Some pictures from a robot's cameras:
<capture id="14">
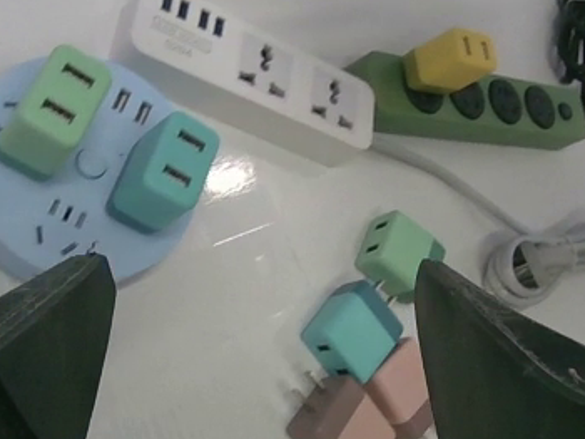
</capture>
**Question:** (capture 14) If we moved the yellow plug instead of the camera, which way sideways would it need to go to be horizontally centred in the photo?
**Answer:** left

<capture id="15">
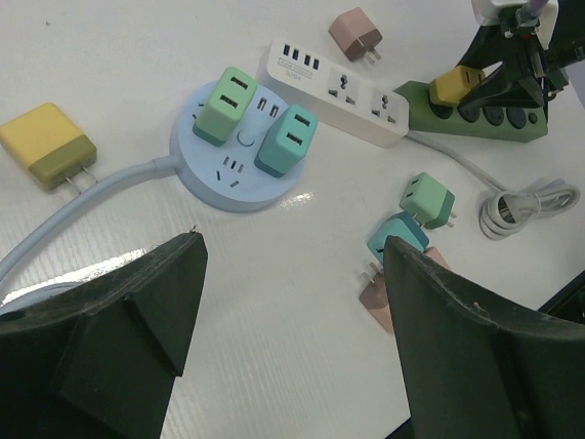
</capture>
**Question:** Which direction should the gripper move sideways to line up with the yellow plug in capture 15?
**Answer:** left

